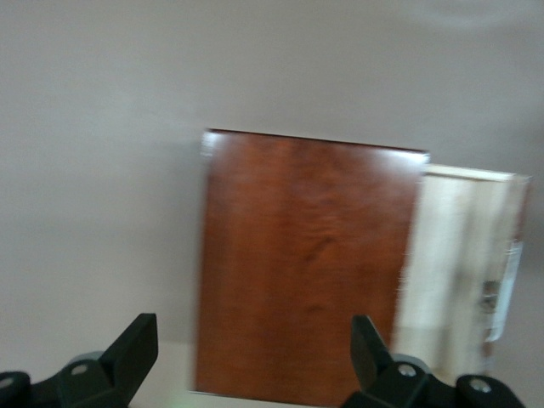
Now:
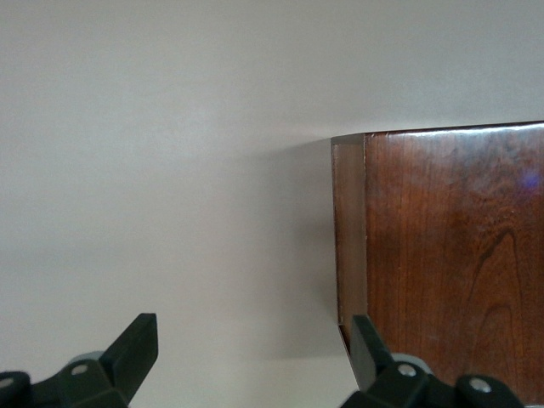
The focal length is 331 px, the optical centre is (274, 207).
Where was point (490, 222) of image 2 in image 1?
[314, 228]
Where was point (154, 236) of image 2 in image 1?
[63, 207]
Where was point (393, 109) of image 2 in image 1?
[294, 124]
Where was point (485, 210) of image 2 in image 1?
[310, 216]
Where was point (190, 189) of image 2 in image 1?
[102, 168]
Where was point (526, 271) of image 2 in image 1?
[344, 279]
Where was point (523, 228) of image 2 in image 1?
[343, 238]
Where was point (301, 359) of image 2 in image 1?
[184, 347]
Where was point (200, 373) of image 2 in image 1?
[88, 345]
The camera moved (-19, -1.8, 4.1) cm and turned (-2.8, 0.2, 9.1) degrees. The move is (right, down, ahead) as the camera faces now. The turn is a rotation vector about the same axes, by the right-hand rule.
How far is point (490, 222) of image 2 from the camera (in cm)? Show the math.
Same point in image 1: (314, 228)
Lens distortion: small
Without the rotation = (314, 228) rotated by (2.8, -0.2, -9.1) degrees = (314, 205)
Shift in x = 314 − 490 = -176 px
Pixels from centre = 314 − 274 = 40 px
Depth = (focal length × move right − pixels from centre × move ahead) ÷ shift = (331 × (-19) − 40 × 4.1) ÷ (-176) = (-6289 − 164) ÷ (-176) = -6453 ÷ (-176) = 36.7 cm
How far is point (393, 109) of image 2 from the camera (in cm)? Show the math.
Same point in image 1: (294, 124)
Lens distortion: small
Without the rotation = (294, 124) rotated by (2.8, -0.2, -9.1) degrees = (278, 105)
Shift in x = 278 − 393 = -115 px
Pixels from centre = 278 − 274 = 4 px
Depth = (focal length × move right − pixels from centre × move ahead) ÷ shift = (331 × (-19) − 4 × 4.1) ÷ (-115) = (-6289 − 16.4) ÷ (-115) = -6305.4 ÷ (-115) = 54.8 cm
